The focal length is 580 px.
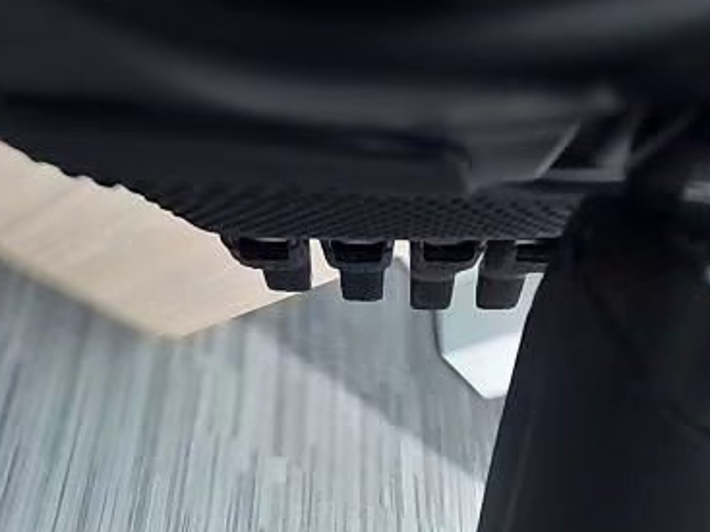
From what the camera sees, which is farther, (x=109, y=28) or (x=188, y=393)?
(x=188, y=393)

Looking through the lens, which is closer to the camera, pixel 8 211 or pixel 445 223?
pixel 445 223

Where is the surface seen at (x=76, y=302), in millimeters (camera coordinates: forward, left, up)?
(925, 425, -61)

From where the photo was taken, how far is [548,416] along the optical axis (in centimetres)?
6.0

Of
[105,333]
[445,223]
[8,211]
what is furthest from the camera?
[105,333]

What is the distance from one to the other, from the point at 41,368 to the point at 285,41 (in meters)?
0.893

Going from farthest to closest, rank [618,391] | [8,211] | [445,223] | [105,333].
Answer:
1. [105,333]
2. [8,211]
3. [445,223]
4. [618,391]

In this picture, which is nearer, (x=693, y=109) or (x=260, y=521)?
(x=693, y=109)

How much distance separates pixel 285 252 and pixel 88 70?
0.191 feet

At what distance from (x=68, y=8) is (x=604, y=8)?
55mm

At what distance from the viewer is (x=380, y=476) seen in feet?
4.805

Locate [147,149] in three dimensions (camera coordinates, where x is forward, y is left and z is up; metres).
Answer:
(0.079, 0.026, 0.014)

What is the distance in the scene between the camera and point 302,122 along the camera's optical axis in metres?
0.067

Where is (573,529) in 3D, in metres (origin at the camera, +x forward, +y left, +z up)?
(0.056, -0.023, -0.028)

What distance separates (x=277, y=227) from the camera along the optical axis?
90 millimetres

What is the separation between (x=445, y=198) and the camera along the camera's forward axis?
0.071 metres

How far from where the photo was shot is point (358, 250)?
139 millimetres

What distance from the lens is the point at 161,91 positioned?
7.4 cm

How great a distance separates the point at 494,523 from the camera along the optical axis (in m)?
0.063

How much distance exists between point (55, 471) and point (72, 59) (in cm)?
84.8

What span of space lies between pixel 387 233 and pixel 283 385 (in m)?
1.225

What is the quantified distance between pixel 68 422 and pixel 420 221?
882 millimetres

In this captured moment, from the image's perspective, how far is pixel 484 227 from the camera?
7.8cm
